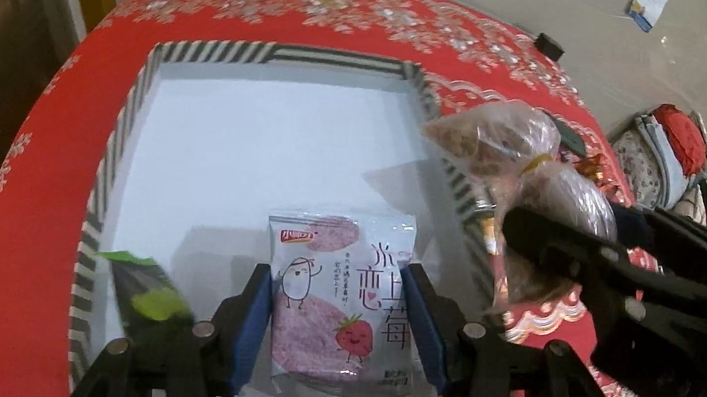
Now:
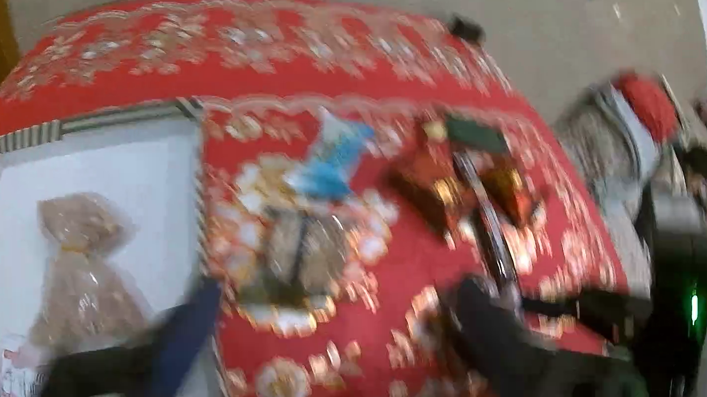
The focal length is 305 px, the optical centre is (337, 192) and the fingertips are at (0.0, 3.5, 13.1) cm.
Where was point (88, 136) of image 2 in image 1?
[293, 68]
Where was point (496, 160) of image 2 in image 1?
[586, 161]
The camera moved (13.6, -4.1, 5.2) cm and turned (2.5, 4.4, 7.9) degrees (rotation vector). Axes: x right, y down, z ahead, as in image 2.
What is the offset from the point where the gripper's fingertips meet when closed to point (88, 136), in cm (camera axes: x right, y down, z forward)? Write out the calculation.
Match in image 1: (293, 68)
Lens distortion: too large to triangulate
Estimated depth ≈ 18.1 cm
Right of the camera ≈ -19.9 cm
Down from the camera ≈ -4.5 cm
Offset = (right, down, depth) - fingertips = (-19.9, -4.5, 18.1) - (0.0, 3.5, 13.1) = (-19.9, -8.0, 5.0) cm
Would closing now pinch that exact spot? no
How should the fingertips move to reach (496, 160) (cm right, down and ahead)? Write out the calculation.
Match in image 1: (586, 161)
Lens distortion: too large to triangulate
Estimated depth ≈ 27.6 cm
Right of the camera ≈ 16.0 cm
Down from the camera ≈ -3.2 cm
Offset = (right, down, depth) - fingertips = (16.0, -3.2, 27.6) - (0.0, 3.5, 13.1) = (16.0, -6.7, 14.5) cm
Would closing now pinch that exact spot? no
